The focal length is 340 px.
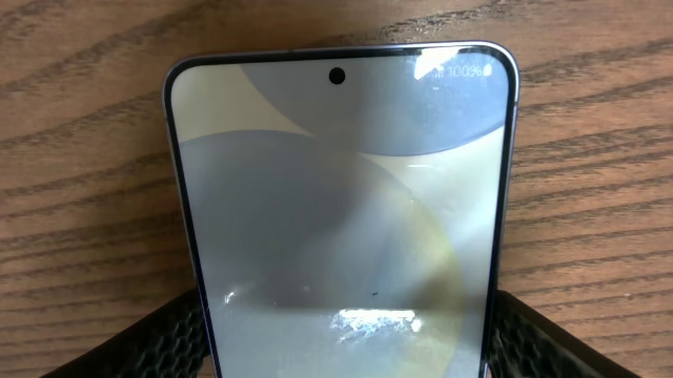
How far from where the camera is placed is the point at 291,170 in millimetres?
76

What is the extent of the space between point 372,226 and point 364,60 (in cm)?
3.6

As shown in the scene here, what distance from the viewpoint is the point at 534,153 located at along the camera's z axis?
84 millimetres

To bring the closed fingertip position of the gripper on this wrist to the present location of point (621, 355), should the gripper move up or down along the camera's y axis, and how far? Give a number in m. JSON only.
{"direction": "down", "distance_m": 0.017}

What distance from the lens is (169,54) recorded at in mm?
77

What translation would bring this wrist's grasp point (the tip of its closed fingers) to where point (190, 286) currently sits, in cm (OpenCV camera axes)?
(-4.0, -0.7, 0.1)

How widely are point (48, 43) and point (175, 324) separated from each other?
7.0cm

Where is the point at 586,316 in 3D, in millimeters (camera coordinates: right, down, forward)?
(73, 37, 99)

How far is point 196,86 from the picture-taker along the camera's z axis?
7.2 cm

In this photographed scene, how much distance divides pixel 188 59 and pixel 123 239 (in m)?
0.052

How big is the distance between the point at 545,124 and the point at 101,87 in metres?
0.106

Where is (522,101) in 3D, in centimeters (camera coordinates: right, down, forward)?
(4.4, -2.1, 8.0)

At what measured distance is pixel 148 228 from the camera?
9.0 centimetres

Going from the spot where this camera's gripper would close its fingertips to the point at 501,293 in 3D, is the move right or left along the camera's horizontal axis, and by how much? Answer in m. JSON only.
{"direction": "right", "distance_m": 0.044}

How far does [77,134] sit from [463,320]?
10.7cm

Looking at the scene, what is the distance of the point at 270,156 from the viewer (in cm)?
7.5

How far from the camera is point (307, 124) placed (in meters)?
0.073

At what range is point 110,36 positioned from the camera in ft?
0.249

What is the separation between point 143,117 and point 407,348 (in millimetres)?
88

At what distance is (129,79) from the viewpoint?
7.9 centimetres

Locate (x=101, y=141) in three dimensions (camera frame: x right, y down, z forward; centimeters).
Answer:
(-5.8, -1.2, 8.3)

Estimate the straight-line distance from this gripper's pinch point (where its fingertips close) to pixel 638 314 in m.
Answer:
0.089
